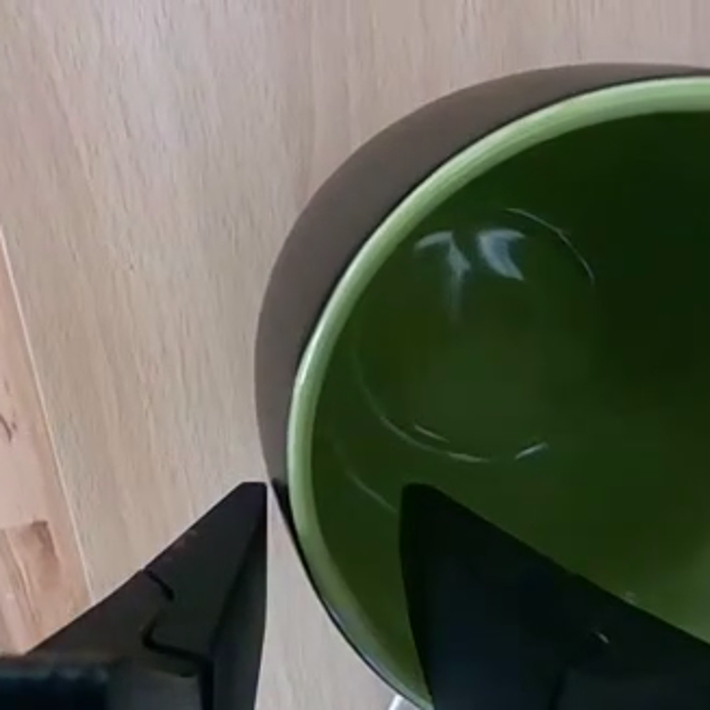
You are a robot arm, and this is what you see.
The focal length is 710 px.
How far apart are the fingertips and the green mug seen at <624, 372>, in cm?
7.8 cm.
